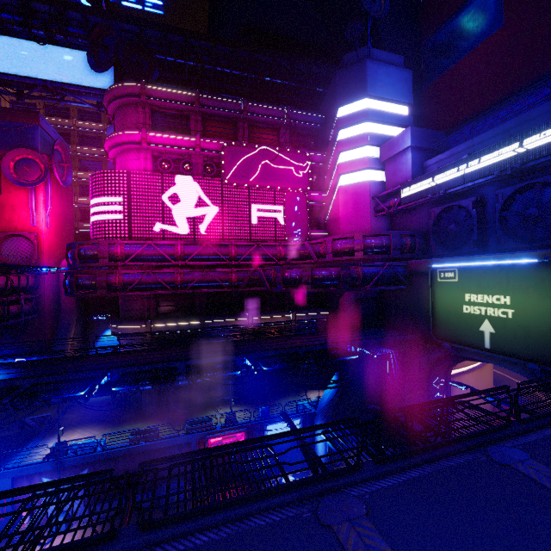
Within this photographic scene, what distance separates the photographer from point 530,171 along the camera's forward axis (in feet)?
55.4

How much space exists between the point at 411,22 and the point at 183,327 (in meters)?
48.0

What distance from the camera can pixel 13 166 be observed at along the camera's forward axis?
2950cm

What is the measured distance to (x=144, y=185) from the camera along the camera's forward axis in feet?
85.7

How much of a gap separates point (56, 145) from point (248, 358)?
112 feet

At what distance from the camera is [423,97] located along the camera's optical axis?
106 feet

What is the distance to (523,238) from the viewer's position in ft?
57.5

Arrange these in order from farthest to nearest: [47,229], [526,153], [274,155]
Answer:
[47,229], [274,155], [526,153]

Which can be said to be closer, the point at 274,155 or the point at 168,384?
the point at 168,384

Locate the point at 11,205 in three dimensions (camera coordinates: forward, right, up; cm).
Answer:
(3036, -2908, 773)

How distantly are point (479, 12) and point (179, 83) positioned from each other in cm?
3282

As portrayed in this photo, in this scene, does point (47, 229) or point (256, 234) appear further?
point (47, 229)

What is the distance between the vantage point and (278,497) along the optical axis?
591 cm

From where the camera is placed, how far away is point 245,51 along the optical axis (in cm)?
3503

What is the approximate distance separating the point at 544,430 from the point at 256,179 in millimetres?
27835

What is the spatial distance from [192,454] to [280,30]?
242 feet

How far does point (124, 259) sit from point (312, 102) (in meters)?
34.0

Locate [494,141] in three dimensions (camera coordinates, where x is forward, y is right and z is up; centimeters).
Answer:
(1980, 1574, 962)

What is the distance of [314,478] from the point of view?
6.32 metres

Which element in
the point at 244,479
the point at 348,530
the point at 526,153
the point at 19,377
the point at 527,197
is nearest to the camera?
the point at 348,530

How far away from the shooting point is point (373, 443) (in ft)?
22.3

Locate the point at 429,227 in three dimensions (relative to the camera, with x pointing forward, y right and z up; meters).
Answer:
(24.83, 13.85, 4.31)

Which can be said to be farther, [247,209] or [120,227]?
[247,209]
